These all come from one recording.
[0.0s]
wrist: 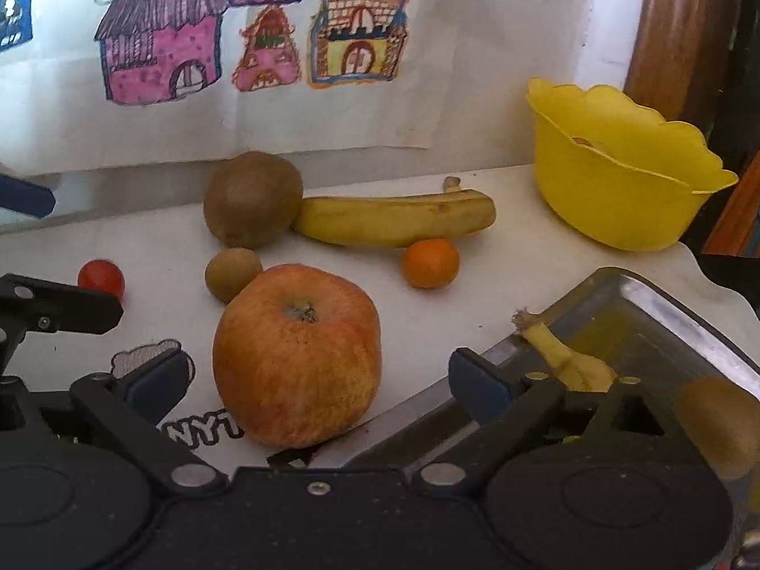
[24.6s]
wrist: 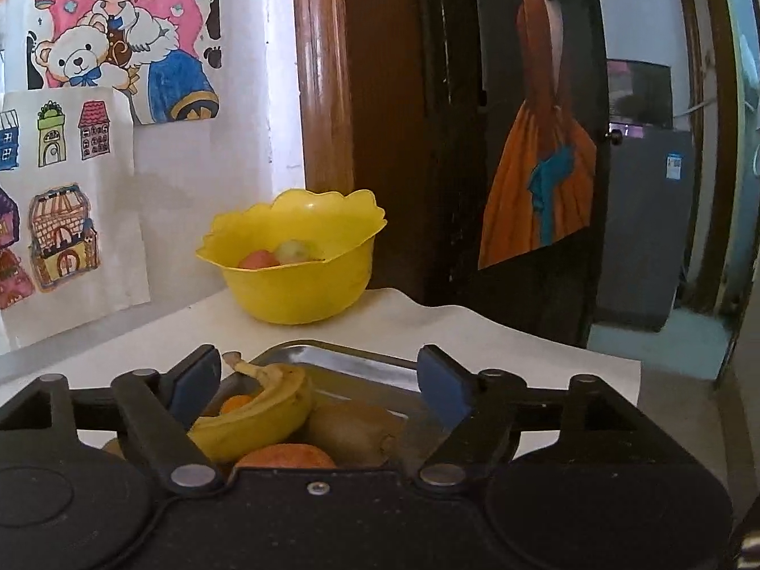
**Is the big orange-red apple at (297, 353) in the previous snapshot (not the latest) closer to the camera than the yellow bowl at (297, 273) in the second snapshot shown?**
yes

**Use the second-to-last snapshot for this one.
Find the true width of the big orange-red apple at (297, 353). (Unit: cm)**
5.8

